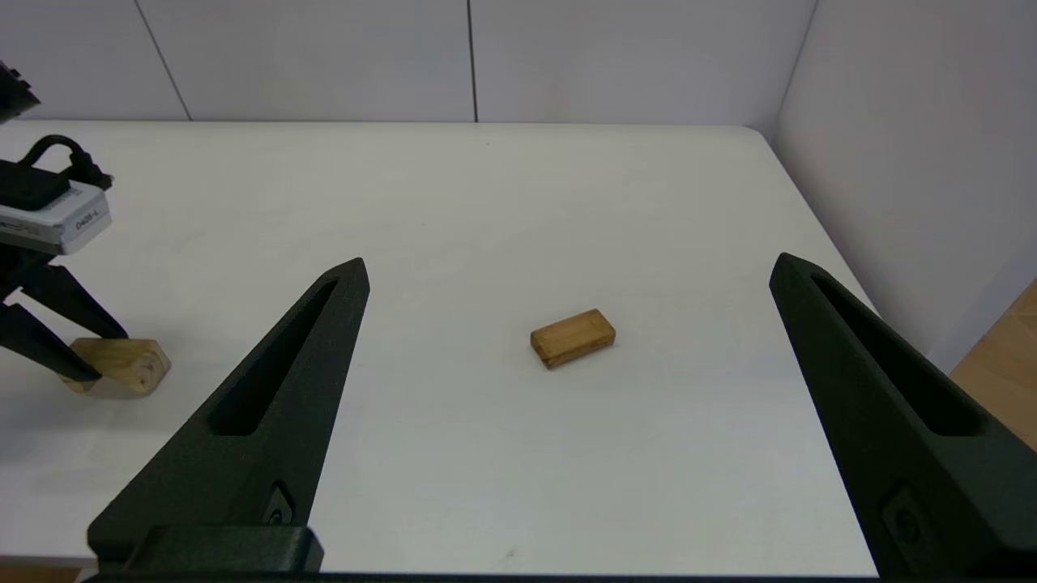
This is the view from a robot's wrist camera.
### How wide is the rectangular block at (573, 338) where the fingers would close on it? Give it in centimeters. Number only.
3.2

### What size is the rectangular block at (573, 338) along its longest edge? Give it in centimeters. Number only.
6.3

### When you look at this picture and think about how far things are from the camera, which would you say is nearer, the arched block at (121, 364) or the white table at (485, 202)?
arched block

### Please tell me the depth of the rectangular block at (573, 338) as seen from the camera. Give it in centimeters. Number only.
40.0

